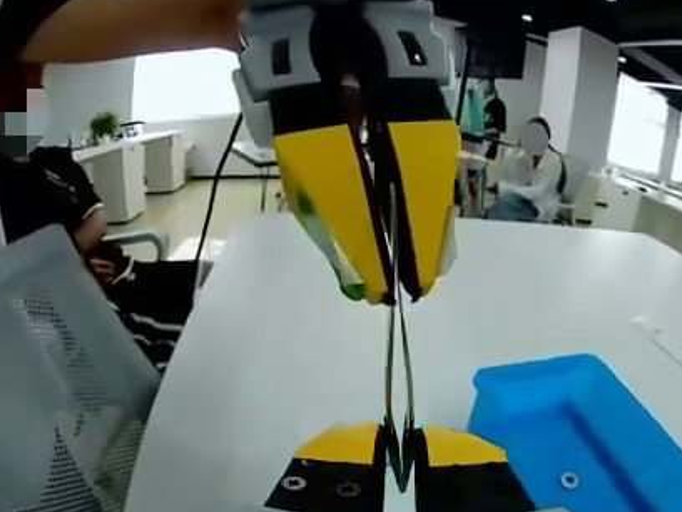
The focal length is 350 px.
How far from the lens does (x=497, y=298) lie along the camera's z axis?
428 millimetres

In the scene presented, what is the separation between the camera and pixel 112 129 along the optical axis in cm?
292.4

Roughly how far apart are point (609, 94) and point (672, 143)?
2129 mm

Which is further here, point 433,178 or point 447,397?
point 447,397

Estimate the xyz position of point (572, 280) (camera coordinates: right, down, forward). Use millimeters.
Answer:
(374, 38, 487)

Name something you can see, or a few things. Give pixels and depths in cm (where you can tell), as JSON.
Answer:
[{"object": "mesh chair", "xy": [35, 444]}, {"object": "container", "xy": [602, 444], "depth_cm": 19.4}]

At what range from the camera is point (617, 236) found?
0.762 m

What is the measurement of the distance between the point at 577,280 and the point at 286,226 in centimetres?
52.2

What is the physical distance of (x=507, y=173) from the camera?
2.103 m

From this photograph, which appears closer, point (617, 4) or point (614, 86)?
point (617, 4)

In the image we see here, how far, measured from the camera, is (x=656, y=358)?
286mm

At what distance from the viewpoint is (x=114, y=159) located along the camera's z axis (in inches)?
105.33

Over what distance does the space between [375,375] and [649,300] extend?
19.65 inches

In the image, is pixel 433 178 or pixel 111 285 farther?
pixel 111 285

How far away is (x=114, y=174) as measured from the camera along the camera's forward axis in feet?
8.951

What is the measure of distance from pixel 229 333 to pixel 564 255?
0.606 meters

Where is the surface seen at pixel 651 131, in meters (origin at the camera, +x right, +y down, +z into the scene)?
(4.599, -2.017, 3.600)

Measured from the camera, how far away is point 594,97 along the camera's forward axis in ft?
10.265
